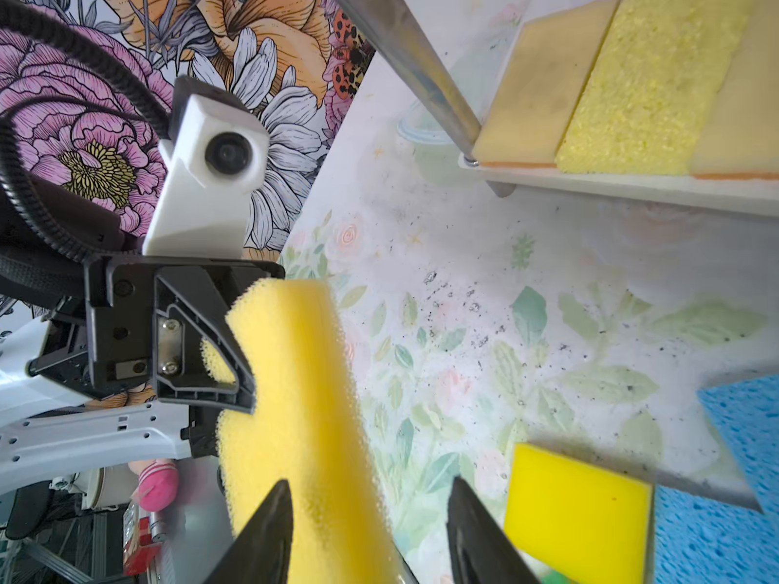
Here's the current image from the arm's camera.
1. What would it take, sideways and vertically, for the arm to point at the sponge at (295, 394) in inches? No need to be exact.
Left by 1 inch; up by 0 inches
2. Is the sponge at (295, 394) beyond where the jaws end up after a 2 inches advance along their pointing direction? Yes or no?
No
